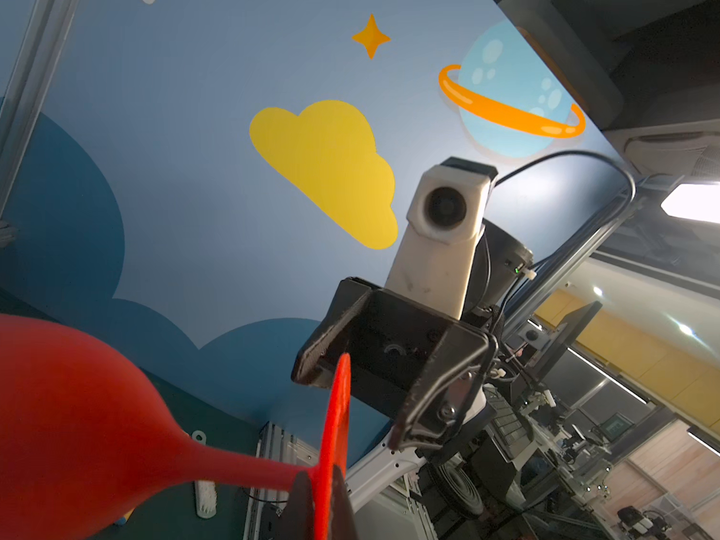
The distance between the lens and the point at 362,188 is 26 in.
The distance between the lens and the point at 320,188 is 26 in.
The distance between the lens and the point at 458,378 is 7 in.
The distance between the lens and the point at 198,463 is 4 in.
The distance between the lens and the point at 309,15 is 22 in.
